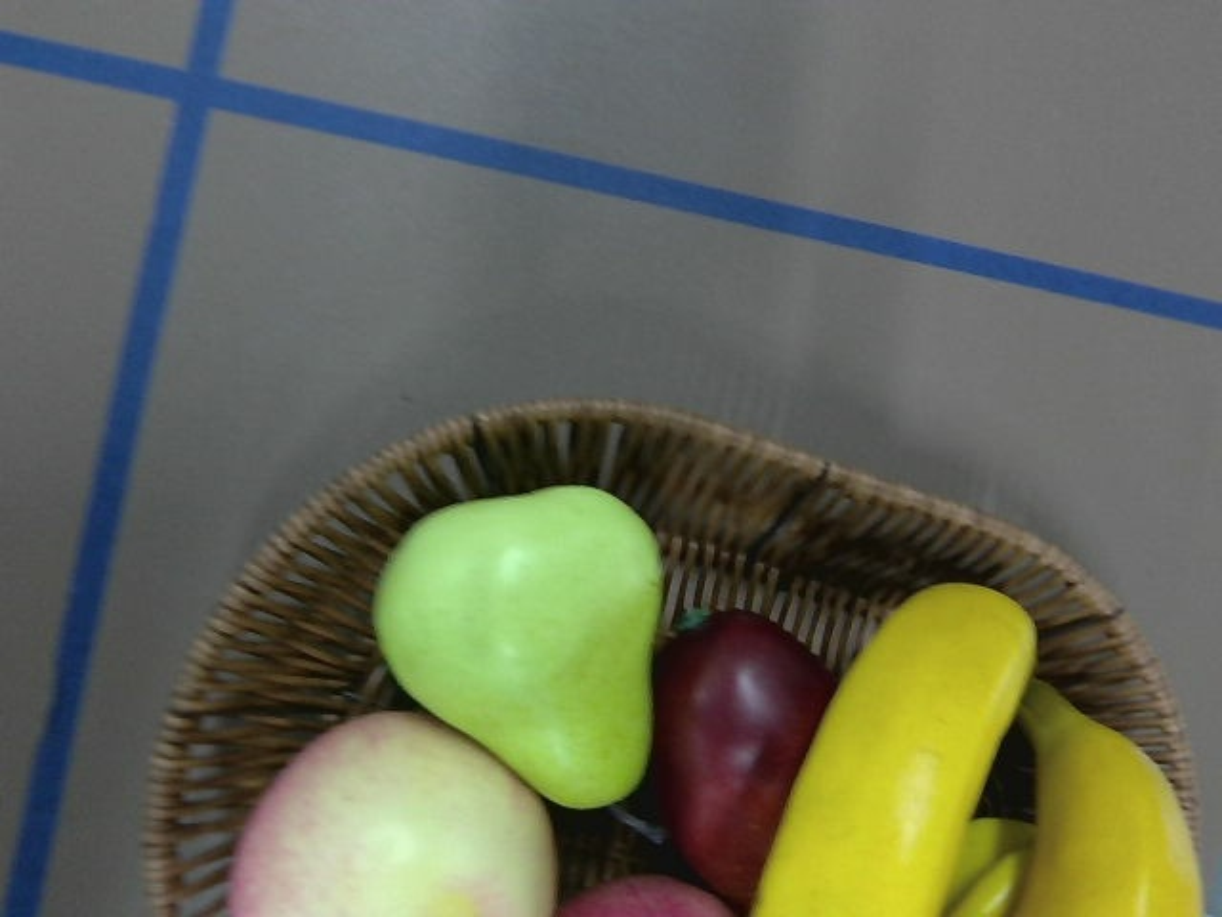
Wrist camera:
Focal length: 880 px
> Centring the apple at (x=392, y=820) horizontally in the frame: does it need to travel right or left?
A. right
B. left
A
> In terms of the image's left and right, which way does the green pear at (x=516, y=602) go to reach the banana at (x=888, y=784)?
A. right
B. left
A
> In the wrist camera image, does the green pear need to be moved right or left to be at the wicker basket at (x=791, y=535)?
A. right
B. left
A
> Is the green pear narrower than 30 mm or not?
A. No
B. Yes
A
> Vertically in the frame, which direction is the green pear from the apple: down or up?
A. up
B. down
A
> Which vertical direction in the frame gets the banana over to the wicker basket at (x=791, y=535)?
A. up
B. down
A
